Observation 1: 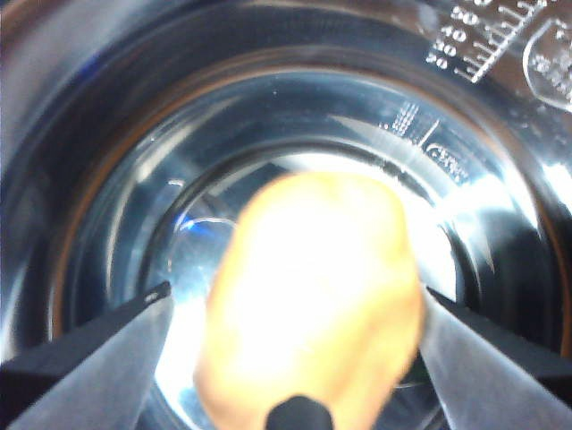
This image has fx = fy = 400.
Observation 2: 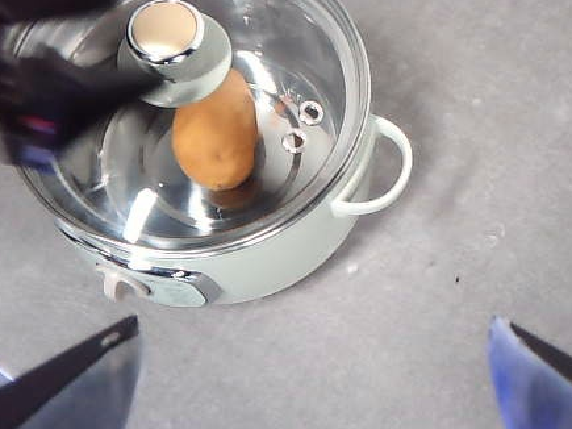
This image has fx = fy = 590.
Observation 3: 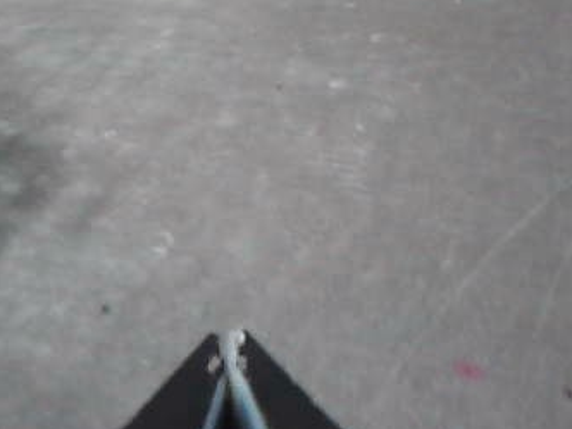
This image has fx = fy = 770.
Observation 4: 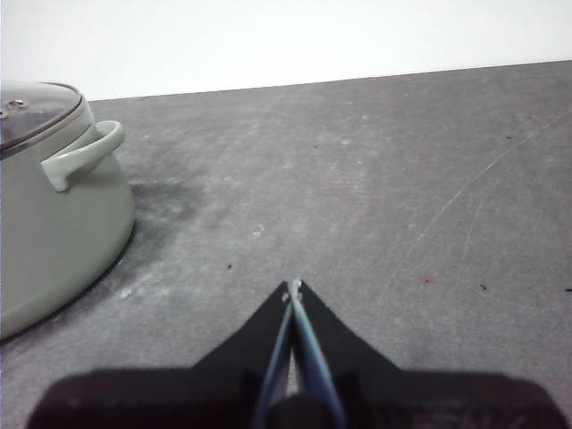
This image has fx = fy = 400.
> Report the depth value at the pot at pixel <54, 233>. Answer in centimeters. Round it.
29 cm
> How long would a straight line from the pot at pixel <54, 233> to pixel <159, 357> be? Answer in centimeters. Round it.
12 cm
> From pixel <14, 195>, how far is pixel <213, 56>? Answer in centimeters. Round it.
60 cm
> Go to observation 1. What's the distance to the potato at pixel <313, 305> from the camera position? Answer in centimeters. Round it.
9 cm
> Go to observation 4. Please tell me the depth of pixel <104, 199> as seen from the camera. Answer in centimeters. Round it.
33 cm
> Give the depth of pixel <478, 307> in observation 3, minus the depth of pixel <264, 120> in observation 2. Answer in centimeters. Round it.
-16 cm
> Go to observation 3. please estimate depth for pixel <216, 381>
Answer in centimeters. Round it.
11 cm
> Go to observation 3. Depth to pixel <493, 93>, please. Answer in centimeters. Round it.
51 cm
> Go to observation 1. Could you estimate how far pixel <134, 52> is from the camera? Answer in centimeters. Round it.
12 cm
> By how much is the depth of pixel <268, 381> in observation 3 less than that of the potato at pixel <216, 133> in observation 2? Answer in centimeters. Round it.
31 cm
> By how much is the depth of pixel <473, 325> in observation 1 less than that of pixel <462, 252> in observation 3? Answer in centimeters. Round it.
28 cm
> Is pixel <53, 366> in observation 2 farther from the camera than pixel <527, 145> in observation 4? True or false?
false
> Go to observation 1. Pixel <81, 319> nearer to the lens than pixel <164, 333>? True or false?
false
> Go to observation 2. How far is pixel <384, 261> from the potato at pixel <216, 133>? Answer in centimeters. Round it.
17 cm
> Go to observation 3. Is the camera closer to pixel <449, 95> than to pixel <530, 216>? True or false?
false
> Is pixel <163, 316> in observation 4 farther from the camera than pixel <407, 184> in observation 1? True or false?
true
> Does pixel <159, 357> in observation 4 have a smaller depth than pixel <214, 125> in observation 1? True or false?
false
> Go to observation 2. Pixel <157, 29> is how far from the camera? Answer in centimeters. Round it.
35 cm
